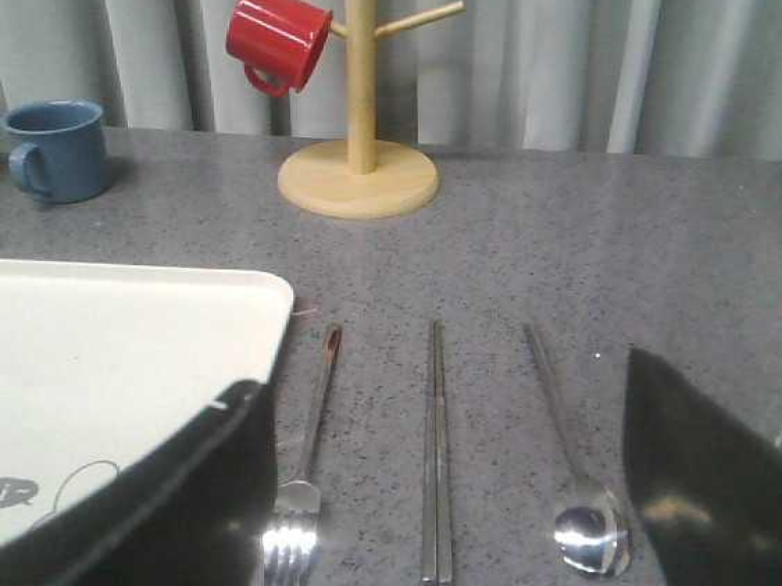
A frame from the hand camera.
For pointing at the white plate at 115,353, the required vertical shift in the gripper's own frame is down.
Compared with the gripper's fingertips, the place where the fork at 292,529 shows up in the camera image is lower.
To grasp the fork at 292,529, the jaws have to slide left.
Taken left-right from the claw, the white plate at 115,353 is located 20.2 centimetres to the left.
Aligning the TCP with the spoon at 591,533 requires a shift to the right.
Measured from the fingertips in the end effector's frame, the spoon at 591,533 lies 6.9 centimetres to the right, 18.1 centimetres down and 16.4 centimetres forward.
